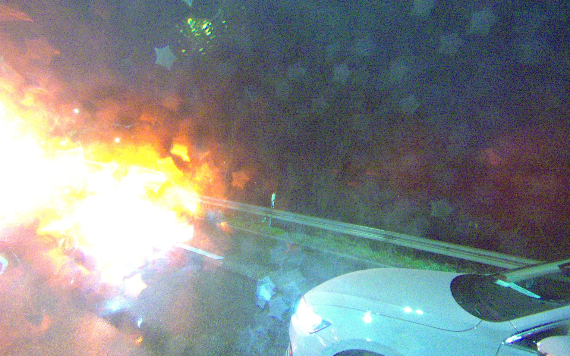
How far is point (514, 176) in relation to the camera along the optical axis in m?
12.8

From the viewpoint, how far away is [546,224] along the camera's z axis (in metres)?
12.3

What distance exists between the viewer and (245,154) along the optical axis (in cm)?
1841

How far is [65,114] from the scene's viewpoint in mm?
33354

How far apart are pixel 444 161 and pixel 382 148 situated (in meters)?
13.8

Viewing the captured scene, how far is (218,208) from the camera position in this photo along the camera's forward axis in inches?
502

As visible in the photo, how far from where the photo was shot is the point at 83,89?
37.8 metres

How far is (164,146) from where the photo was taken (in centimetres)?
2347

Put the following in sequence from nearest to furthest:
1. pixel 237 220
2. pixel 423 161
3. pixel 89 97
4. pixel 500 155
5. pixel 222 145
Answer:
pixel 237 220, pixel 500 155, pixel 423 161, pixel 222 145, pixel 89 97

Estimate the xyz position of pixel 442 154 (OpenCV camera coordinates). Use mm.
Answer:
(12645, -1768, 23770)

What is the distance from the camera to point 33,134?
41.6 metres

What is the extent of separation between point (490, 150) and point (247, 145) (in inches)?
492

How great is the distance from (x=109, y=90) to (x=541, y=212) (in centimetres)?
3937

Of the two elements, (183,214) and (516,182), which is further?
(516,182)

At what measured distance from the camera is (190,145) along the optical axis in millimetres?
18666

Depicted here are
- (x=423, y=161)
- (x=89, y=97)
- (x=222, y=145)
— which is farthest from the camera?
(x=89, y=97)

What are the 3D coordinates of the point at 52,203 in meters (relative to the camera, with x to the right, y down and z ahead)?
(-3.66, 0.40, 4.71)

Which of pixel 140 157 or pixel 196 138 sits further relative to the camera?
pixel 140 157

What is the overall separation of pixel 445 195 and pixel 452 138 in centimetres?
494

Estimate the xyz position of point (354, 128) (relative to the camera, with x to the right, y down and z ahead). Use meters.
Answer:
(3.05, -2.11, 13.14)

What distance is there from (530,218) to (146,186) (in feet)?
46.2

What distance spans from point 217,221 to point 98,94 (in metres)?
32.0

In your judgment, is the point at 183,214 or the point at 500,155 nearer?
the point at 183,214
